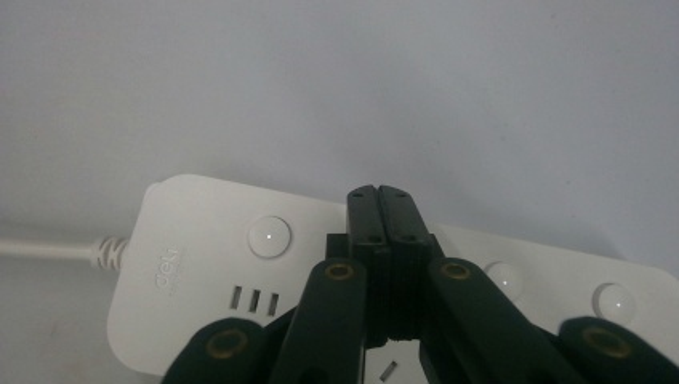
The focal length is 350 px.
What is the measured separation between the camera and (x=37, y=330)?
14.0 centimetres

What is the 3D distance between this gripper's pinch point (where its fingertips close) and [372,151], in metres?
0.060

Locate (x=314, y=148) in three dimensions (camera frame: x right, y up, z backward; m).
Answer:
(-0.011, 0.021, -0.164)

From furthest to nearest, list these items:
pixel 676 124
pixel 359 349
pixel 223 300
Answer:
pixel 676 124 → pixel 223 300 → pixel 359 349

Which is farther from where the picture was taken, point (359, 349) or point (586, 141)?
point (586, 141)

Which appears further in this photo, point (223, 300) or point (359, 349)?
point (223, 300)

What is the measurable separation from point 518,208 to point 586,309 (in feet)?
0.174

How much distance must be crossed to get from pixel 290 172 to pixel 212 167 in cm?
3.6

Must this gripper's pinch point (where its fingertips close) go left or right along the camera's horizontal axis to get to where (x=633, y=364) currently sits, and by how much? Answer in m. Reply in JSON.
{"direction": "right", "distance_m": 0.033}

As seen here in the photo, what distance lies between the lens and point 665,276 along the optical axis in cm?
13.0

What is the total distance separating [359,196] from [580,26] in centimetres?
17.4

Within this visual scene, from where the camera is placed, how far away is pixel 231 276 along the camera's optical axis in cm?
12.0

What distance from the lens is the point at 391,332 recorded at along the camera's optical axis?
76 millimetres

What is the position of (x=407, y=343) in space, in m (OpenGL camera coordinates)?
(0.023, -0.051, -0.117)

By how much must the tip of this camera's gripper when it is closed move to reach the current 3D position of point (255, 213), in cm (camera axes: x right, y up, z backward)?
(-3.9, -0.1, -1.2)

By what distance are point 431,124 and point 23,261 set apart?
7.48 inches

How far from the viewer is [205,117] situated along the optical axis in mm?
163

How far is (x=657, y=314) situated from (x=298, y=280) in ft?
0.429

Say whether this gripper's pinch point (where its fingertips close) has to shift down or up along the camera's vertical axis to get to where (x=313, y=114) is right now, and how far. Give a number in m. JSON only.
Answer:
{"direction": "up", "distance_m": 0.044}

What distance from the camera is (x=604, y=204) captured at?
17.0cm

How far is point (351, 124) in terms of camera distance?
168 mm

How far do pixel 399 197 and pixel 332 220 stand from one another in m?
0.035

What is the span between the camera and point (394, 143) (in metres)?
0.167

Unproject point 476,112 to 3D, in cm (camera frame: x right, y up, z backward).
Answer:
(6.9, 3.9, -17.4)

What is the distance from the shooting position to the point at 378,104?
171mm

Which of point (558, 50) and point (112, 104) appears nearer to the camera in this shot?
point (112, 104)

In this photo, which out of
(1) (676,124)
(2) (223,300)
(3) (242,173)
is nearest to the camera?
(2) (223,300)
